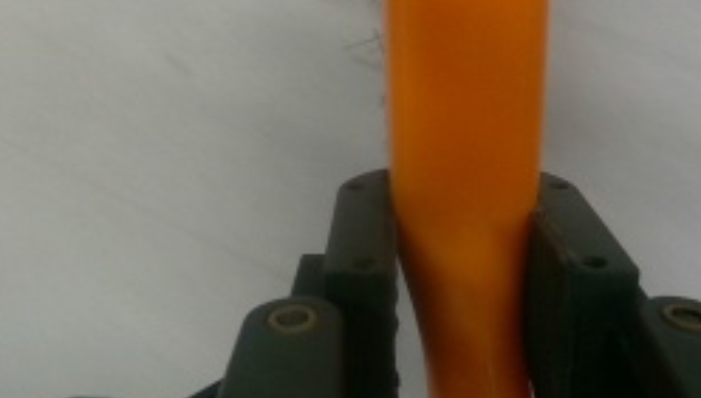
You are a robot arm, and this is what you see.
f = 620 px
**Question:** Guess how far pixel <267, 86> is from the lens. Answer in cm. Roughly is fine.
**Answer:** 16 centimetres.

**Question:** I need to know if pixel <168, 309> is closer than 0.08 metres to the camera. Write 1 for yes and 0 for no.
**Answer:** 0

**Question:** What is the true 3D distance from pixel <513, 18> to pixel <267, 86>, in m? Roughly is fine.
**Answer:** 0.09 metres.

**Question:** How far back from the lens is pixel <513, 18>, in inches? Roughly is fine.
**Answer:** 3 inches.

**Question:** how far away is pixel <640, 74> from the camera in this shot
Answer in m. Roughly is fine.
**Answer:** 0.13 metres.

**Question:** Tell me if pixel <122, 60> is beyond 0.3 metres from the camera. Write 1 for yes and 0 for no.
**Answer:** 0

